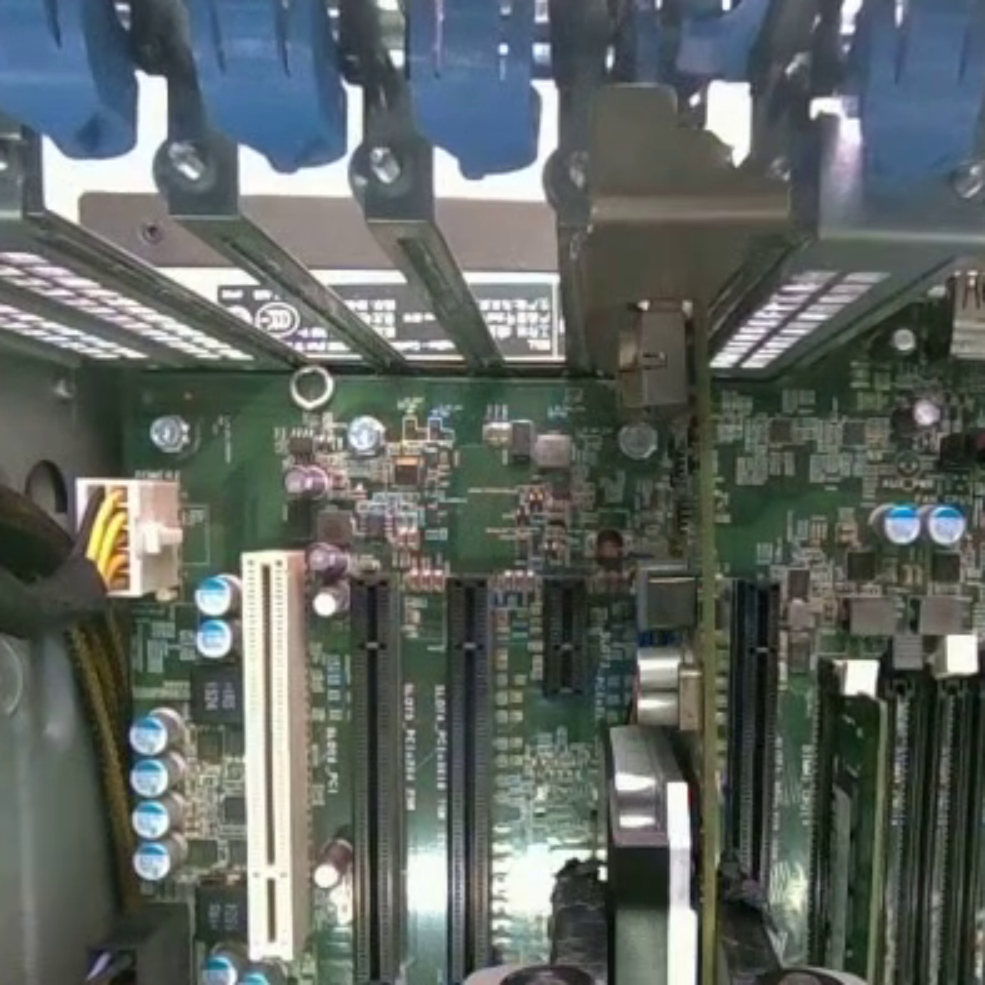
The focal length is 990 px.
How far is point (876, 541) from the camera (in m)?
0.216
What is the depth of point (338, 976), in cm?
21.9
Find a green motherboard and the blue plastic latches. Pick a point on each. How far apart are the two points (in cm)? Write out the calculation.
Green motherboard: pixel (536, 491), depth ≈ 21.3 cm
Blue plastic latches: pixel (471, 93), depth ≈ 9.0 cm
Gap across the image ≈ 2.3 cm
Depth gap = 21.3 − 9.0 = 12.3 cm
Total distance = √(gap across the image² + depth gap²) = √(2.3² + 12.3²) = 12.5 cm
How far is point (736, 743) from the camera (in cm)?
21.6
